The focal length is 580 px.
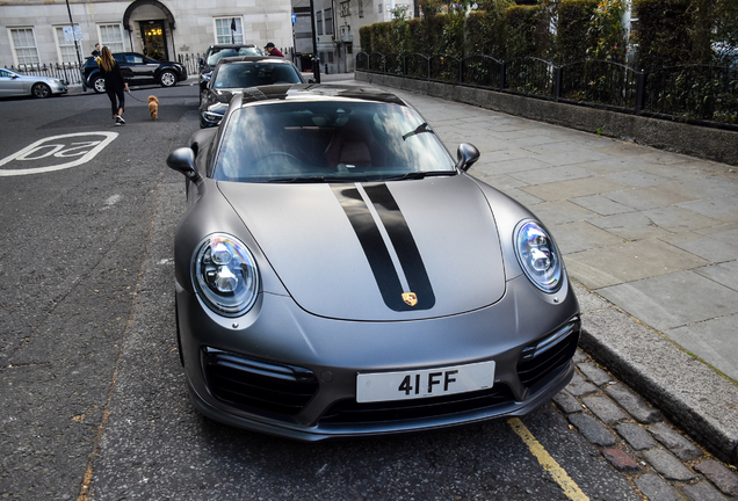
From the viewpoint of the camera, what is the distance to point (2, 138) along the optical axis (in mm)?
11227

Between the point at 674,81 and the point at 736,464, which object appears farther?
the point at 674,81

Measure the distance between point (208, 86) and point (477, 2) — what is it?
7.03m

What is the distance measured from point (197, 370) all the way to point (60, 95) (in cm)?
2407

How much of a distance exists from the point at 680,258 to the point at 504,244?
2421 millimetres

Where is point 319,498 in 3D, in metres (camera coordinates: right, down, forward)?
(-0.19, 0.94, 2.21)

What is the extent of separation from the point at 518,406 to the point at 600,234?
3.03 m

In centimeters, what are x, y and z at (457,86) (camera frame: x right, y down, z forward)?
(218, -402, 1427)

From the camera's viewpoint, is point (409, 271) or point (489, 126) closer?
point (409, 271)

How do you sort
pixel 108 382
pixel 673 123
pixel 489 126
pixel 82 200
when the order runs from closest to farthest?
1. pixel 108 382
2. pixel 82 200
3. pixel 673 123
4. pixel 489 126

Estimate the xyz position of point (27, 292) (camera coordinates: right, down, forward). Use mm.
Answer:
(-2415, 299, 4113)

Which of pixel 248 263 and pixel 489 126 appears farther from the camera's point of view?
pixel 489 126

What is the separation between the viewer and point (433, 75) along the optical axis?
16.2 metres

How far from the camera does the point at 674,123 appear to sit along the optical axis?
307 inches

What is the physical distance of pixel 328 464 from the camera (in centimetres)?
241

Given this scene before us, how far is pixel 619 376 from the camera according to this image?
3.11 metres

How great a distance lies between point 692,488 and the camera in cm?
230

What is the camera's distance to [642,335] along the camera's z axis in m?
3.27

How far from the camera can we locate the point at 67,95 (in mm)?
22656

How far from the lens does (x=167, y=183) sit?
24.2ft

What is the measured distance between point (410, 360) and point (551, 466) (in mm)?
821

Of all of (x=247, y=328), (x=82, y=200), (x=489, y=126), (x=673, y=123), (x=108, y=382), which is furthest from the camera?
(x=489, y=126)

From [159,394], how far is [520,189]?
465 centimetres
